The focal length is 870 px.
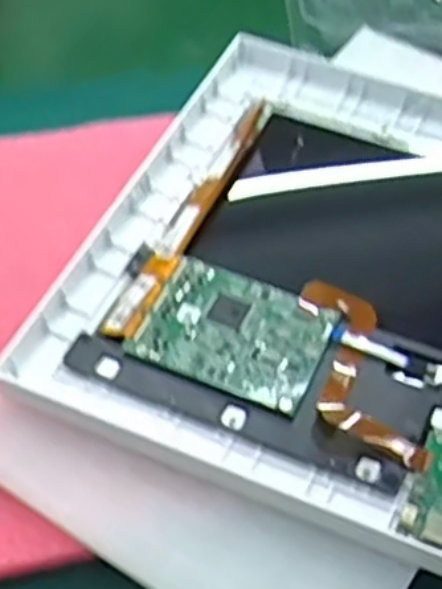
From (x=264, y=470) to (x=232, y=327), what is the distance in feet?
0.264

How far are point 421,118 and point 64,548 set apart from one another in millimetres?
346

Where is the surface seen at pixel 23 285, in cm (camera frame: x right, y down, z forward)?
(-11.2, -0.5, 50.3)

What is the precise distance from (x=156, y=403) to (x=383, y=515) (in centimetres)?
12.1

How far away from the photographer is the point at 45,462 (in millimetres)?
419

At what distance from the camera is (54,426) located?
42.7 cm

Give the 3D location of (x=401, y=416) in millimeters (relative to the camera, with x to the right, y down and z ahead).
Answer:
(88, 59, 422)

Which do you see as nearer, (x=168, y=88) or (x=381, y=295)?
(x=168, y=88)

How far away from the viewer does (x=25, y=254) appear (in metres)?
0.520

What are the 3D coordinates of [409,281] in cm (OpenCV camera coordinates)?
(27.0, -1.9, 125.2)

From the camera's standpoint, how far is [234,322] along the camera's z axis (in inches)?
17.93

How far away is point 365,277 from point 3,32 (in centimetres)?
69.1

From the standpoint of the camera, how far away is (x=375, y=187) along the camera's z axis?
1.139 m

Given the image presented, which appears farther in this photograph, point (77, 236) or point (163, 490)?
point (77, 236)

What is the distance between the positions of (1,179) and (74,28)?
224mm

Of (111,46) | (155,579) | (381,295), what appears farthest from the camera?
(381,295)

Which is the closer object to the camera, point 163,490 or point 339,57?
point 163,490

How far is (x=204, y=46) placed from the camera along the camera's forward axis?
716 millimetres

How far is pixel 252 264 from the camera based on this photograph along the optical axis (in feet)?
4.342

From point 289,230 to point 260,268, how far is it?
0.087 meters

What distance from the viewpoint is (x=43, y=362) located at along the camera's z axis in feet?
1.459

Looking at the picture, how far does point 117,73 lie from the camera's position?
29.19 inches

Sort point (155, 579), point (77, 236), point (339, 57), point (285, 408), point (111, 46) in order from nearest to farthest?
point (155, 579)
point (285, 408)
point (77, 236)
point (339, 57)
point (111, 46)
